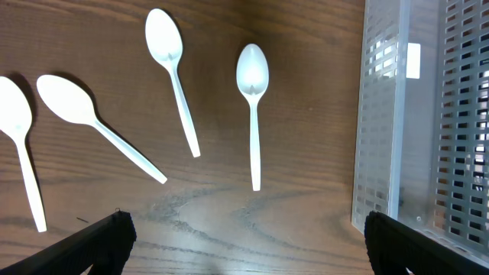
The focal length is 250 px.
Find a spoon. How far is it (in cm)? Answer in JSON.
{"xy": [66, 99], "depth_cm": 26.8}
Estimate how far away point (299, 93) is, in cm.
30.4
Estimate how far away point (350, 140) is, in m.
0.310
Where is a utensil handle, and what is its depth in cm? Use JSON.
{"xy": [134, 156], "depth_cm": 28.1}
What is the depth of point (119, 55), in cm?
28.2
